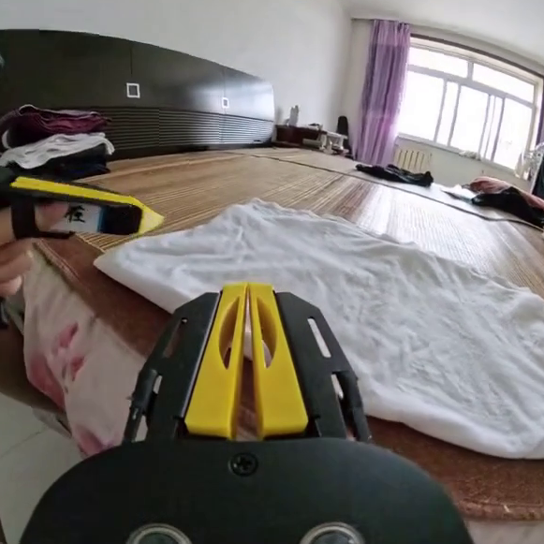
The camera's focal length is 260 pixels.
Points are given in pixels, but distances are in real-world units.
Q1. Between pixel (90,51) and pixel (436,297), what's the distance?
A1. Around 154.4 cm, point to point.

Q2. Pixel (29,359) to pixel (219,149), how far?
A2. Roughly 181.2 cm.

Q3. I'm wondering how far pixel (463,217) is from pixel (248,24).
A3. I'd say 217.6 cm.

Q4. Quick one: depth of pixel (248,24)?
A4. The camera is 158.9 cm from pixel (248,24).

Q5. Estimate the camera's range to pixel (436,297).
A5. The camera is 34.4 cm from pixel (436,297).

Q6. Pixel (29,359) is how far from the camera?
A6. Its depth is about 26.1 cm.

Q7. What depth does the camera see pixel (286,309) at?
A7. 9.9 cm, roughly.

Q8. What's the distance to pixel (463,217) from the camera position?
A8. The camera is 84.9 cm from pixel (463,217).

